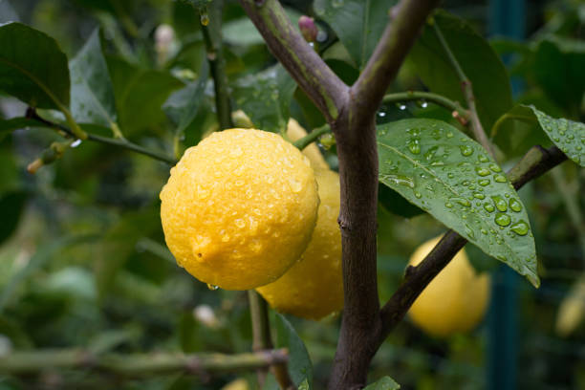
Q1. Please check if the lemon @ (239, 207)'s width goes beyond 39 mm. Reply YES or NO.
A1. YES

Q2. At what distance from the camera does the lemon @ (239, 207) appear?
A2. 333 mm

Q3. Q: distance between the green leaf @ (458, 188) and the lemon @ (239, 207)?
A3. 90 mm

